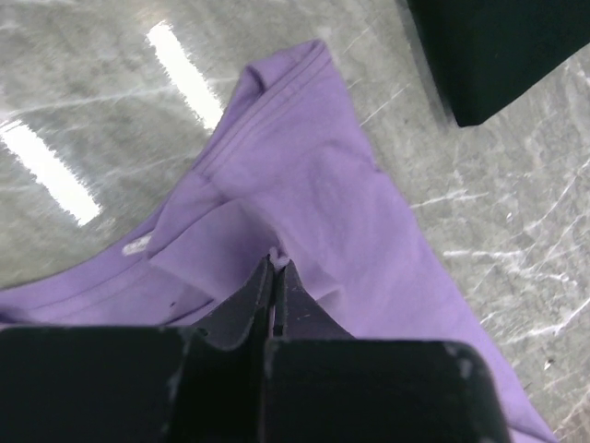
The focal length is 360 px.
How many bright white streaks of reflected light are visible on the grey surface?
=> There are two bright white streaks of reflected light.
hey which is further back, the surface at x=557, y=348 or the surface at x=145, y=295
Answer in a sentence.
=> The surface at x=557, y=348 is the farther one.
Let me know the depth of the spot located at x=498, y=46. [inches] Tell me briefly.
=> Depth: 7.9 inches.
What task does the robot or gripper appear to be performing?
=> Grasping or manipulating fabric
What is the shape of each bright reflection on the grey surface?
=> Each bright reflection is a long, narrow strip.
How far is the surface at x=454, y=161 to the surface at x=513, y=352? [inches] Tell me briefly.
=> About 7.9 inches.
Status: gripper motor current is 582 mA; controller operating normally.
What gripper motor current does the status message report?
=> The reported gripper motor current is 582 mA.
